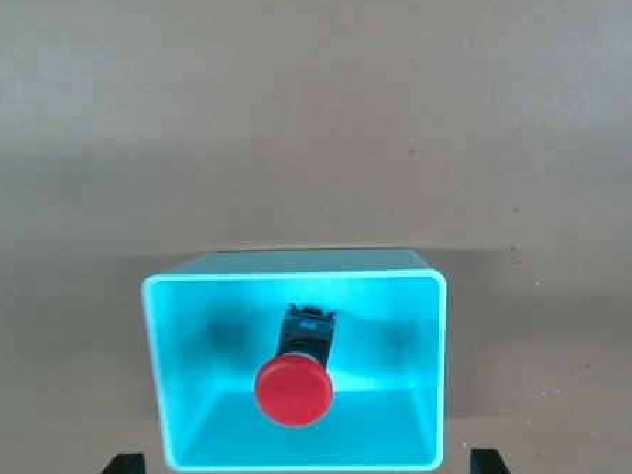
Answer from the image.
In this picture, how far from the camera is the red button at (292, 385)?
10.2 inches.
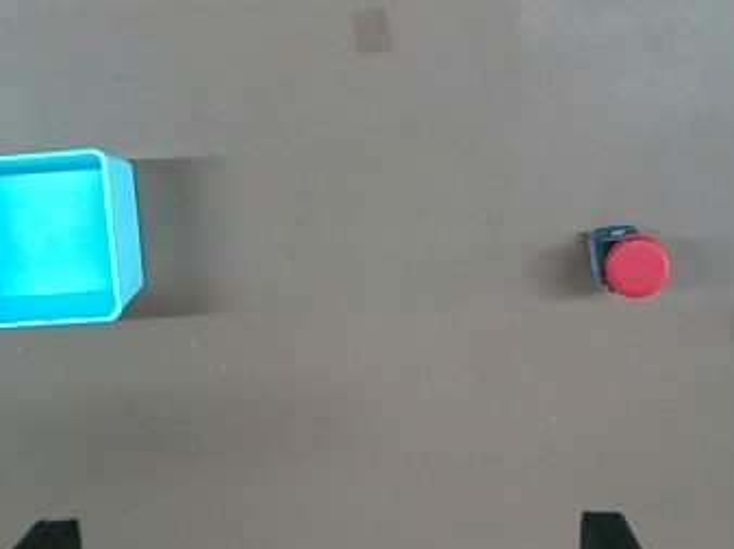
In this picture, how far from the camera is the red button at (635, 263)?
20.1 inches.
